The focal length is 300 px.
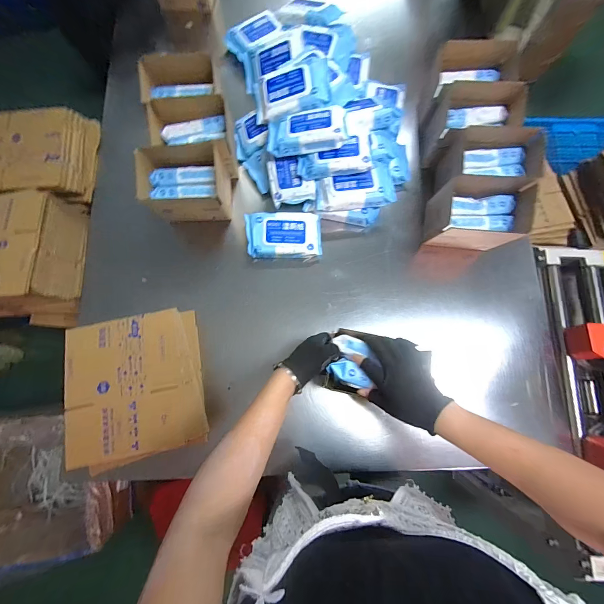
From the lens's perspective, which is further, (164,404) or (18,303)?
(18,303)

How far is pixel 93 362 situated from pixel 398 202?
2.637ft

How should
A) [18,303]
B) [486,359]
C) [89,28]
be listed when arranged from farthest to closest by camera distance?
[89,28] > [18,303] > [486,359]

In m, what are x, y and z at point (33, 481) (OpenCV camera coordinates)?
(-1.086, 0.728, 1.229)

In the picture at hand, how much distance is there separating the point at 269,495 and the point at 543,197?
1376 mm

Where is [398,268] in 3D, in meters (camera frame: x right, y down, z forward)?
(0.243, -0.085, 0.762)

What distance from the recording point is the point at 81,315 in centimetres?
73.6

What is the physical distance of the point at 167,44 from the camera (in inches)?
44.49

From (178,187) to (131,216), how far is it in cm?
18.2

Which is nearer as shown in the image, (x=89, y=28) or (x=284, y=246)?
(x=284, y=246)

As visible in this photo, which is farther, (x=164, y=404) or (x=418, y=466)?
(x=418, y=466)

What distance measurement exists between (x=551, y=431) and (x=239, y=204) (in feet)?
3.15

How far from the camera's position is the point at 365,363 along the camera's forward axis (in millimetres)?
502

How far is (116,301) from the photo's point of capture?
0.75 m

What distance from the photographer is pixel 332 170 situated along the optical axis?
700 millimetres

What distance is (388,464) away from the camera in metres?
0.69

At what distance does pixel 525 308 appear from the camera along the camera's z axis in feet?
2.51

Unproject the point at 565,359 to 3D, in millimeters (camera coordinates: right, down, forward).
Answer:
(653, 143, 751)

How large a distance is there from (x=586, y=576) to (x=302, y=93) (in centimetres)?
126.3

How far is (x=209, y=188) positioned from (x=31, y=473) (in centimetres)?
140.9

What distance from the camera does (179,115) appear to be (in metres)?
0.78

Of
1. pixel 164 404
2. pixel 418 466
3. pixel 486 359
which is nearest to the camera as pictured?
pixel 164 404

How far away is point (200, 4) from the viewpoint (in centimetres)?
93.9
